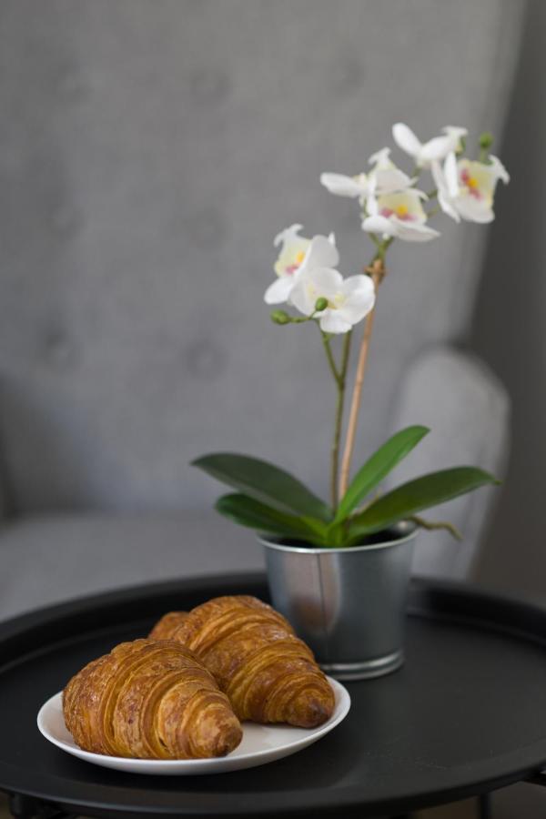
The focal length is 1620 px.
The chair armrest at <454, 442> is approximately 12.8 centimetres in width.
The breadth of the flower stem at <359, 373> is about 0.6 centimetres.
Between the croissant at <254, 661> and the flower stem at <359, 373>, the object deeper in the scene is the flower stem.
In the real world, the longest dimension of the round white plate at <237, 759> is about 18.4 centimetres.
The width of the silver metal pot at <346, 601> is 11.6 centimetres.
